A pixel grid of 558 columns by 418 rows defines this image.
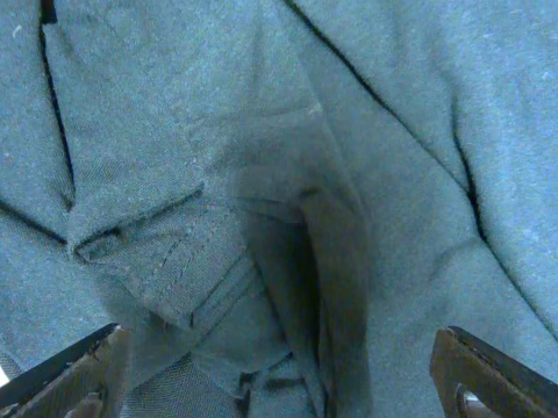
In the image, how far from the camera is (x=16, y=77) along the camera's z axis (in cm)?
12.9

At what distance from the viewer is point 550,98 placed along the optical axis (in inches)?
5.13

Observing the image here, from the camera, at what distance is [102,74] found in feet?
0.43

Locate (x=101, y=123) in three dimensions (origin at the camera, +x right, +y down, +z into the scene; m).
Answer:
(-0.061, -0.030, 0.130)

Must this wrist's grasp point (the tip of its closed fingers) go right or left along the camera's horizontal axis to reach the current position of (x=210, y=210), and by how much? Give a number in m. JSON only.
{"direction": "left", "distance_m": 0.023}

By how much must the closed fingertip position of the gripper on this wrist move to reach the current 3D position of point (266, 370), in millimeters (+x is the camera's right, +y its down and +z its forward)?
(-5, 23, 39)

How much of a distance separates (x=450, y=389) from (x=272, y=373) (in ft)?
0.22

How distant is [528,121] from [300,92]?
3.16 inches

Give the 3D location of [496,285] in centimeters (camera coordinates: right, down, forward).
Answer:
(7.9, 2.8, 13.5)

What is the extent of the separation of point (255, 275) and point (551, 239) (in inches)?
4.14

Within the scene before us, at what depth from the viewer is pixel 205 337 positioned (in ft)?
0.42

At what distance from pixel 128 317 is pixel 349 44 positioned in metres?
0.12

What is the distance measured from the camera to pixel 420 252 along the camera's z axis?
0.445 ft

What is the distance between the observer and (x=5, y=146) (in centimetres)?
12.7

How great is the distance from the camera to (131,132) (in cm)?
12.9

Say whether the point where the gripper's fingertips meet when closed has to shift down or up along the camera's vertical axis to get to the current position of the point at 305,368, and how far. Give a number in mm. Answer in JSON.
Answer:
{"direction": "down", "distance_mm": 22}

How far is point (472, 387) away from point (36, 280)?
0.13m

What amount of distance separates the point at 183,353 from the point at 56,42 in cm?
11.6

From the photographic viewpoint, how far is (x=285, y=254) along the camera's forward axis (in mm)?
131

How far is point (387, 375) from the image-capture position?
0.446ft

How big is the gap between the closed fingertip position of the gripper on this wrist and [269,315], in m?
0.04

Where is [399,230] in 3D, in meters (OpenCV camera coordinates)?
(0.043, 0.008, 0.135)
